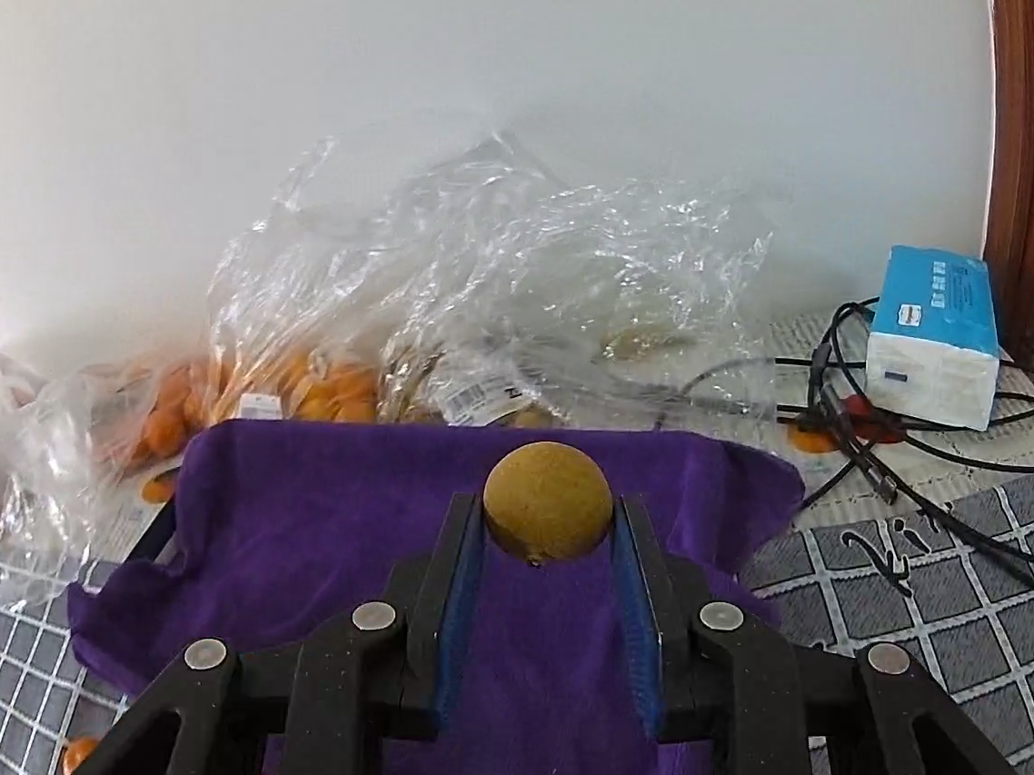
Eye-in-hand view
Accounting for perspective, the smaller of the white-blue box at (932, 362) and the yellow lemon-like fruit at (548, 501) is the yellow lemon-like fruit.
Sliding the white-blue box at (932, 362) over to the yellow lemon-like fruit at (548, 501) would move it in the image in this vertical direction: down.
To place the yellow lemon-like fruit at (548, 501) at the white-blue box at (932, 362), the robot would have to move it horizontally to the right in the image.
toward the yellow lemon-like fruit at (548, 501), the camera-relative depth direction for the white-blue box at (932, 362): closer
